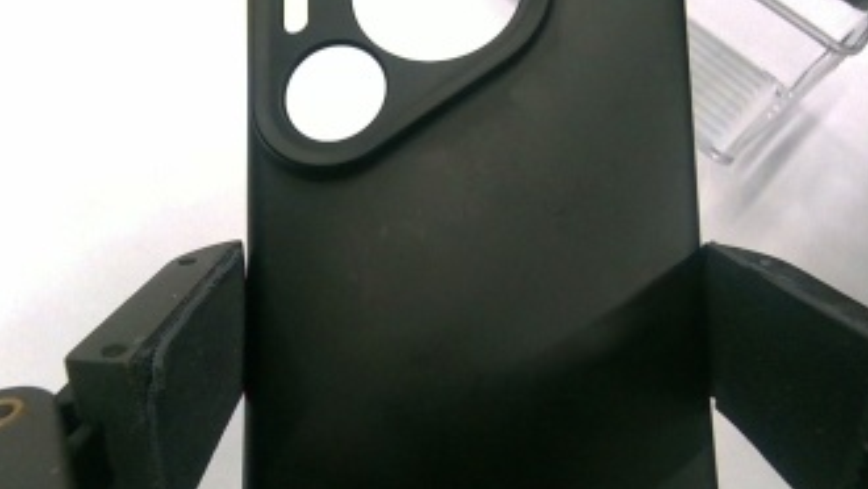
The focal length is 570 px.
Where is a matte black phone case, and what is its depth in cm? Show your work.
Location: (482, 429)
Opposite edges: (251, 268), (693, 268)
Span in pixels = 693 − 251 = 442 px
Real span ≈ 7.3 cm
Depth = focal length × real span ÷ span in pixels = 570 × 7.3 ÷ 442 = 9.4 cm
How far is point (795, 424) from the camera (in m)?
0.074
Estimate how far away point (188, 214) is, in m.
0.210
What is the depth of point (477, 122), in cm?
9.6
